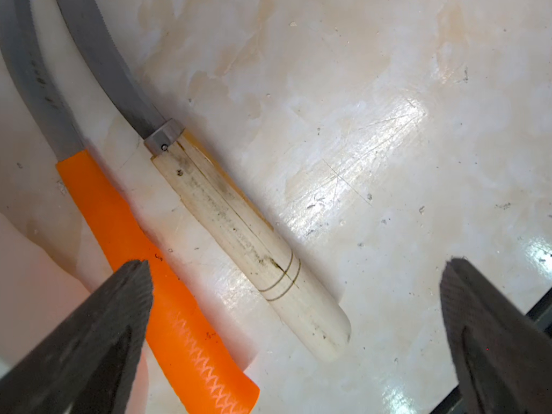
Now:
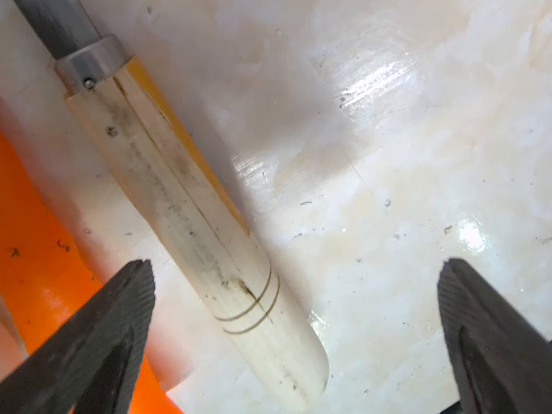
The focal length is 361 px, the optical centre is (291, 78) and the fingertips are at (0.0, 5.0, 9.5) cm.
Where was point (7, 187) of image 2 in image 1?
[124, 222]
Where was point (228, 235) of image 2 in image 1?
[258, 229]
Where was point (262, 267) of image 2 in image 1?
[285, 249]
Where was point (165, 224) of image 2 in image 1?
[218, 225]
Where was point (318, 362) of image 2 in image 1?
[340, 320]
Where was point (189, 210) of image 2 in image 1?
[230, 214]
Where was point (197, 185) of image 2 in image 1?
[233, 198]
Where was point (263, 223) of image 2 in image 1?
[284, 226]
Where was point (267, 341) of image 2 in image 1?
[297, 301]
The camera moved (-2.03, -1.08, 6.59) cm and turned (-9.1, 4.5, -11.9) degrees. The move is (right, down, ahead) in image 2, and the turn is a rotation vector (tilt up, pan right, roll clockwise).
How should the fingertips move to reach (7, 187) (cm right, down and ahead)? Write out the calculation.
Match in image 1: (124, 222)
Lens distortion: small
Corrected for the turn = (124, 222) rotated by (9.1, -4.5, 11.9) degrees = (76, 124)
Disparity in x = 76 - 7 = 69 px
Pixels from centre = 76 - 291 = -215 px
Depth = (focal length * move right - pixels from centre * move ahead) / disparity = (361 * (-2.03) - (-215) * 6.59) / 69 = (-732.83 - (-1416.85)) / 69 = 684.02 / 69 = 9.9 cm
Right of the camera ≈ -7.9 cm
Down from the camera ≈ 2.8 cm
Offset = (right, down, depth) - fingertips = (-7.9, 2.8, 9.9) - (0.0, 5.0, 9.5) = (-7.9, -2.2, 0.4) cm
Is that point where the fingertips would close? no
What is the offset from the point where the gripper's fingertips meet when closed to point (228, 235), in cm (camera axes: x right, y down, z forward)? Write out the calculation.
Match in image 1: (258, 229)
Lens distortion: small
Corrected for the turn = (258, 229) rotated by (9.1, -4.5, 11.9) degrees = (208, 155)
Disparity in y = 155 - 235 = -80 px
Pixels from centre = 155 - 78 = 77 px
Depth = (focal length * move down - pixels from centre * move ahead) / disparity = (361 * (-1.08) - 77 * 6.59) / (-80) = (-389.88 - 507.43) / (-80) = -897.31 / (-80) = 11.2 cm
Right of the camera ≈ -2.0 cm
Down from the camera ≈ 4.6 cm
Offset = (right, down, depth) - fingertips = (-2.0, 4.6, 11.2) - (0.0, 5.0, 9.5) = (-2.0, -0.4, 1.7) cm
Is that point where the fingertips would close? no
